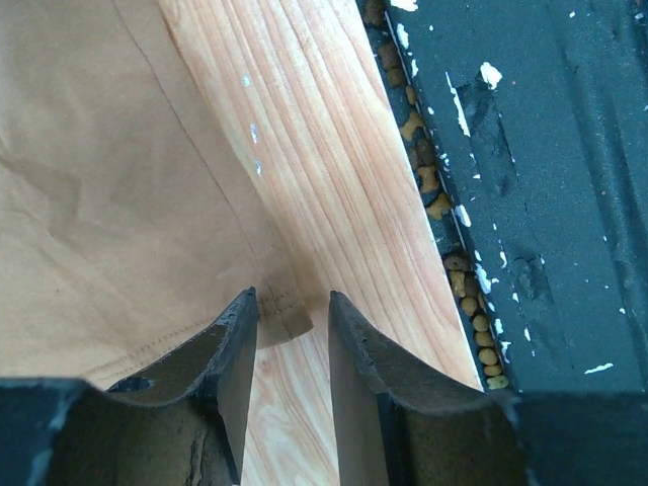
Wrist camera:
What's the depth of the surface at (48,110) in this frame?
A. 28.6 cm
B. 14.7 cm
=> B
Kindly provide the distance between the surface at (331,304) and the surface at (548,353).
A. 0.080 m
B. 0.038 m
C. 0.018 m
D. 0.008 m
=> A
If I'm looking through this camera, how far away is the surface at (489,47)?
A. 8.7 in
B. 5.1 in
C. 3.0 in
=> B
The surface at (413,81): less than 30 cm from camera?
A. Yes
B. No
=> A
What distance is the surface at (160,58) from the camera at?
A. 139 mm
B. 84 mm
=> A
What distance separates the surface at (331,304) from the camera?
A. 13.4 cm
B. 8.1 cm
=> A
